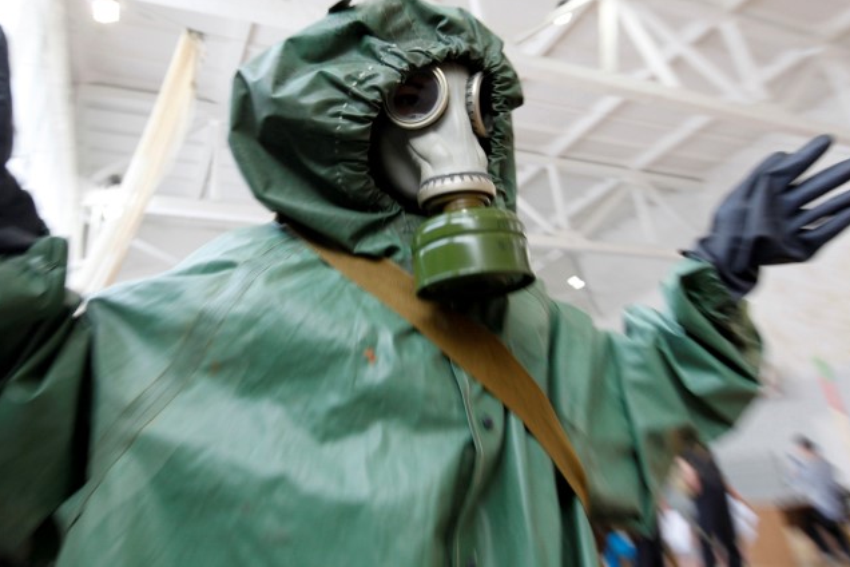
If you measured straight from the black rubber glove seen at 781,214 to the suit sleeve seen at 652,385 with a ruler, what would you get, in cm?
About 23.6 centimetres, straight-line.
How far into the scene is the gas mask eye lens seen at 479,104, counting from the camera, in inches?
Looks like 30.3 inches.
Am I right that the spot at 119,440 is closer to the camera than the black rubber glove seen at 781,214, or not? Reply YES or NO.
YES
